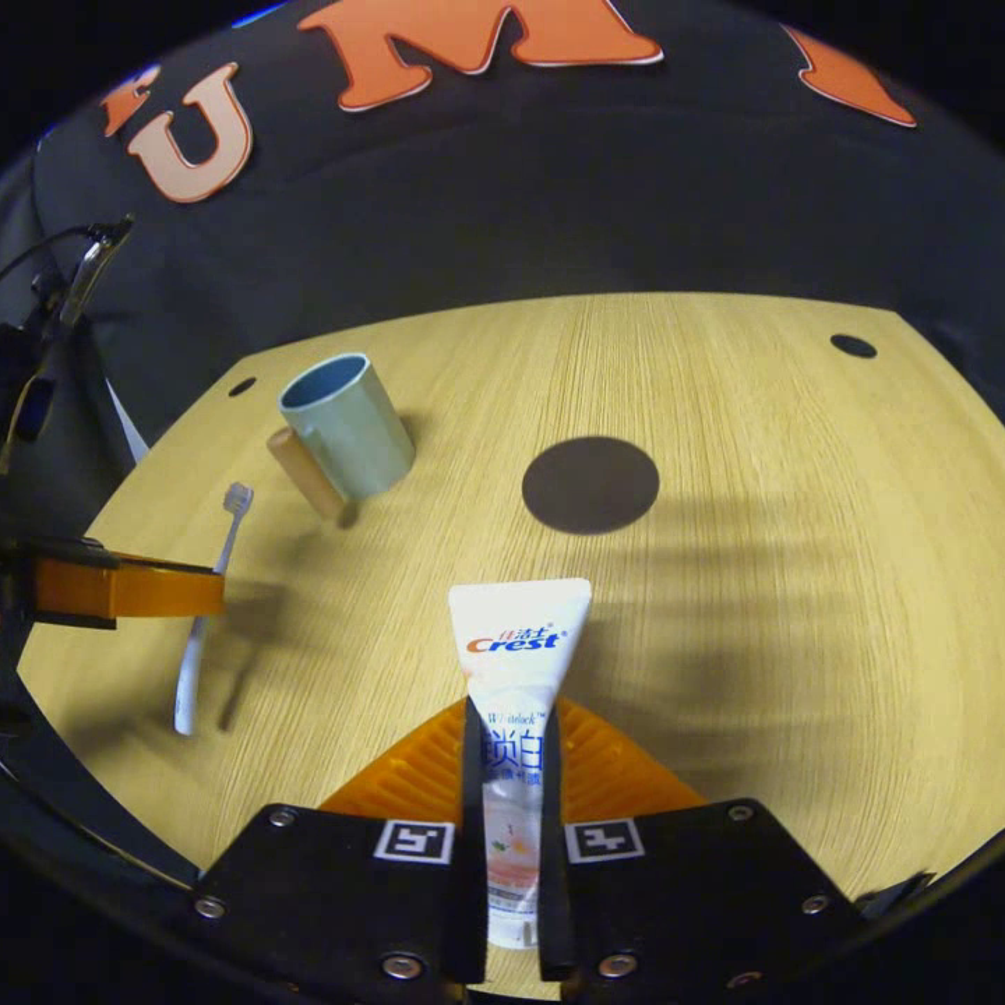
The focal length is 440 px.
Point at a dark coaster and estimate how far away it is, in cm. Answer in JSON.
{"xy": [591, 485], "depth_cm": 31.9}
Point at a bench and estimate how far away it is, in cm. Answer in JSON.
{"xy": [861, 588], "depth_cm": 20.8}
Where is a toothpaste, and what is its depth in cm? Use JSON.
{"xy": [514, 670], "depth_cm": 13.2}
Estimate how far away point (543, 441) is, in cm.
36.3
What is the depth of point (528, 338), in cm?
47.6
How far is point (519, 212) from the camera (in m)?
0.40
